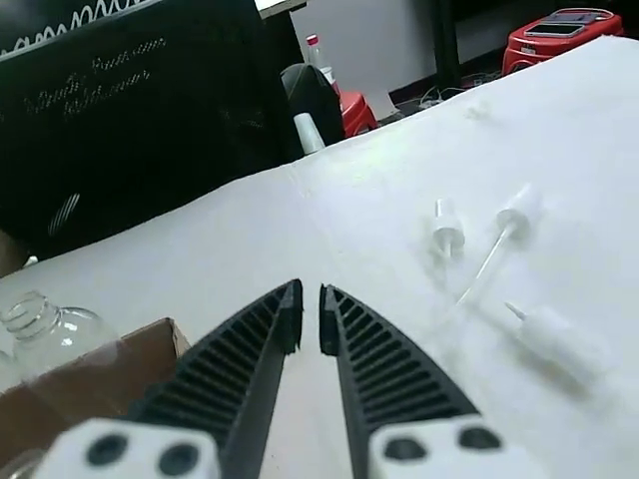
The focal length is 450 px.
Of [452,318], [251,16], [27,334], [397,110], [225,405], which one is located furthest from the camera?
[397,110]

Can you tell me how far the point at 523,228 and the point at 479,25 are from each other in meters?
1.831

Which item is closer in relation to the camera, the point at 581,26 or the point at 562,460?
the point at 562,460

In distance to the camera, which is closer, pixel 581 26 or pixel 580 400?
pixel 580 400

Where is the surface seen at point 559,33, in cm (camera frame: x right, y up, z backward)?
(64.8, 58.0, -126.6)

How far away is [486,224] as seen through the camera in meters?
0.324

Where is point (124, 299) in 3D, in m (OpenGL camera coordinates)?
(-0.165, -0.048, -0.365)

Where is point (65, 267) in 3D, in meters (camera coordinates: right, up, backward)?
(-0.249, -0.026, -0.428)

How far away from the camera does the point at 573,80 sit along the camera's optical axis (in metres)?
0.463

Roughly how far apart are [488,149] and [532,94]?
0.112 meters

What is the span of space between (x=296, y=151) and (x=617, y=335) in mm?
470

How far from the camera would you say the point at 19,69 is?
388mm

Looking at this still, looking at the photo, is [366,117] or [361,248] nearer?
[361,248]

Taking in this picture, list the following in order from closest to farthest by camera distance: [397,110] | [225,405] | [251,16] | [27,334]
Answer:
[225,405], [27,334], [251,16], [397,110]

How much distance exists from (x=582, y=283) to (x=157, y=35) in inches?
16.29

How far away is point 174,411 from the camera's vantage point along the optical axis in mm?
86

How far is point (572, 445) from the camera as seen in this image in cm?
20.0

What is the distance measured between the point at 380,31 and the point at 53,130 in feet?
5.373

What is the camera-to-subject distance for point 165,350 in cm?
24.3

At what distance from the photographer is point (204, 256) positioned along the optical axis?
1.260 feet

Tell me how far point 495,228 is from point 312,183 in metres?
0.185

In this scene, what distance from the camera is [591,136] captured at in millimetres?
375

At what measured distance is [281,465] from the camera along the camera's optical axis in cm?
22.5
